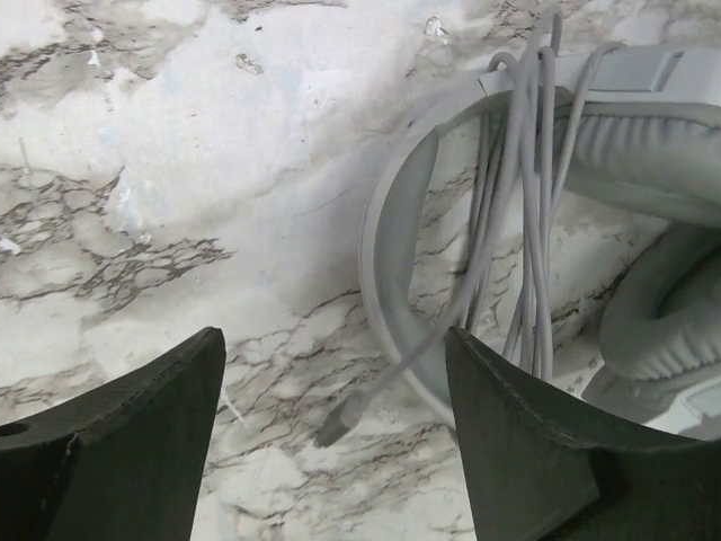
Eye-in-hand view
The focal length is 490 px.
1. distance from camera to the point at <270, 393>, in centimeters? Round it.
around 24 cm
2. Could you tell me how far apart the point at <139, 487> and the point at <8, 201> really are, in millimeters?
around 173 mm
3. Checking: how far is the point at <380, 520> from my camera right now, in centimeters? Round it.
around 27 cm
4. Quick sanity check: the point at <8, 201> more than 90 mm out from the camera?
yes
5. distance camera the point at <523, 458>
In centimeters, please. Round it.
around 8 cm
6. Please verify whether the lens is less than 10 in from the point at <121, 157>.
yes
